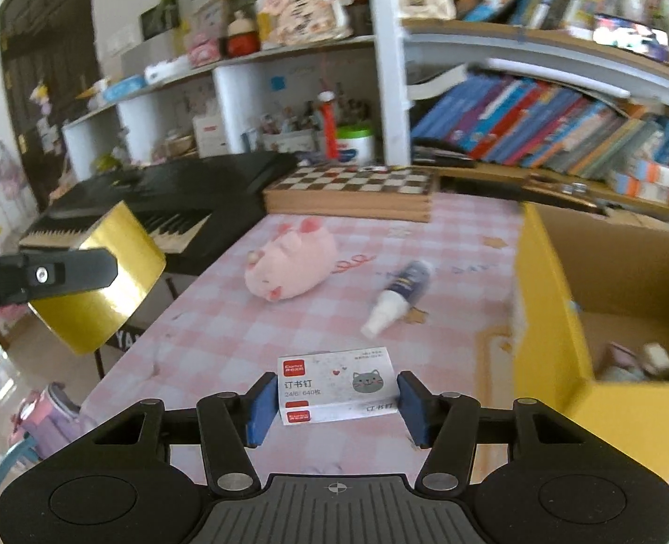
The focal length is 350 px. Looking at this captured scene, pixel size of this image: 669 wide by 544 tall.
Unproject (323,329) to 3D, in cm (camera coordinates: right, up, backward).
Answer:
(-1.1, -5.7, -34.8)

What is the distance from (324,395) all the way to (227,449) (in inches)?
2.51

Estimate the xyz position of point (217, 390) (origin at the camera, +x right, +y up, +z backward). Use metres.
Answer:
(-0.107, -0.106, -0.292)

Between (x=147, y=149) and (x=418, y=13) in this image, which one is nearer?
(x=418, y=13)

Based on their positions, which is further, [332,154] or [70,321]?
[332,154]

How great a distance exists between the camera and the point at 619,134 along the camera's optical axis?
49.6 cm

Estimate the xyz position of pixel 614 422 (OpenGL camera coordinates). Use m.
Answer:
(0.146, -0.075, -0.125)

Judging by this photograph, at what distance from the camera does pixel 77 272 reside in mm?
116

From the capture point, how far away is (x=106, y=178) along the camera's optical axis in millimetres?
920

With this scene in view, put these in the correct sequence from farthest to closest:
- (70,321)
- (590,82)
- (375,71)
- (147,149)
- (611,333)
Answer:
(147,149)
(375,71)
(590,82)
(611,333)
(70,321)

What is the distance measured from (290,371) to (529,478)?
0.327 feet

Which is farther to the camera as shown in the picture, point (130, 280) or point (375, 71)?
point (375, 71)

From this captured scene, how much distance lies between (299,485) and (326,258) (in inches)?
13.26

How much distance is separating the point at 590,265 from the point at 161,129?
1.211 metres

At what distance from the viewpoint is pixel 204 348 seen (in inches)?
13.40

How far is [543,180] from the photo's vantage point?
1.671 feet

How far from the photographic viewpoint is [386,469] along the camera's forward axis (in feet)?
0.707

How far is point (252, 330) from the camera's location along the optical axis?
1.175 ft

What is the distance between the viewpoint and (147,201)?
2.291ft

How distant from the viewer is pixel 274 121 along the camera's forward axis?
0.845 meters

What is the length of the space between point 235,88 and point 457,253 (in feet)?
2.250

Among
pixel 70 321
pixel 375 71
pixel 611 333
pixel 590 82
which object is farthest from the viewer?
pixel 375 71

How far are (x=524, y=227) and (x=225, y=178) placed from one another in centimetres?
58.0
